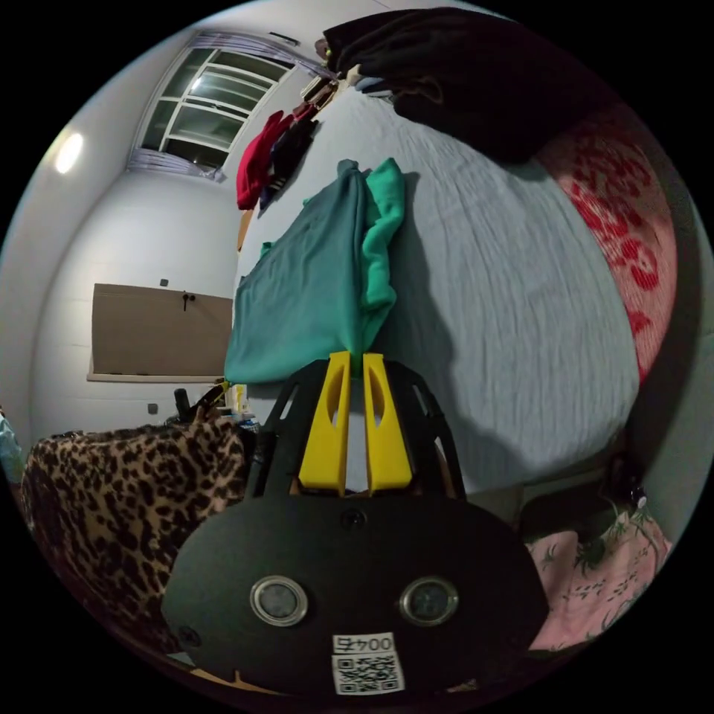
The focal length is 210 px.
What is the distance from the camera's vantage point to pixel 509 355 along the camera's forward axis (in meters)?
0.155

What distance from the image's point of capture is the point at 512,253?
14.8 cm

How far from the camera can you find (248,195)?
592 millimetres

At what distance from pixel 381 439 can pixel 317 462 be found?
0.024m

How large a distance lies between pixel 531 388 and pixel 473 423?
2.45 inches

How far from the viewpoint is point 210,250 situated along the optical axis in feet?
7.022

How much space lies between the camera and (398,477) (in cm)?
6.1

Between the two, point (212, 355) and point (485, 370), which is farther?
point (212, 355)

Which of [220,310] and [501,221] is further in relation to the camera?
[220,310]

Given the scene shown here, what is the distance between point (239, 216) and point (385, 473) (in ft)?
12.298

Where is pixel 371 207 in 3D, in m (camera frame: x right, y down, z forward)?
(0.016, -0.204, 0.229)

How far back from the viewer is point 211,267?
6.995ft

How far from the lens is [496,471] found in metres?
0.153

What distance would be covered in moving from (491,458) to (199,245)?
11.124 feet

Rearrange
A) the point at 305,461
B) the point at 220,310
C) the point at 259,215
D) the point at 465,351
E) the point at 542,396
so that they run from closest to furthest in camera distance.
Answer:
the point at 305,461 → the point at 542,396 → the point at 465,351 → the point at 259,215 → the point at 220,310

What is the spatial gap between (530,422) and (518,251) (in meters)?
0.153

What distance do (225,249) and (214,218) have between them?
66.1 cm

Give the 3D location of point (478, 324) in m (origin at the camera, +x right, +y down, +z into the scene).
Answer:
(0.111, -0.036, 0.174)

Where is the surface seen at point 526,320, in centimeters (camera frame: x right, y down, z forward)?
(14.4, -3.7, 14.4)

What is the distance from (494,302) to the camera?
0.534 feet

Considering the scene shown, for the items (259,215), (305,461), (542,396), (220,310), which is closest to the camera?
(305,461)

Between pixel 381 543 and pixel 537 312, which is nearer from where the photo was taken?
pixel 381 543

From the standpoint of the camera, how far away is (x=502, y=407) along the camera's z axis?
0.157 metres
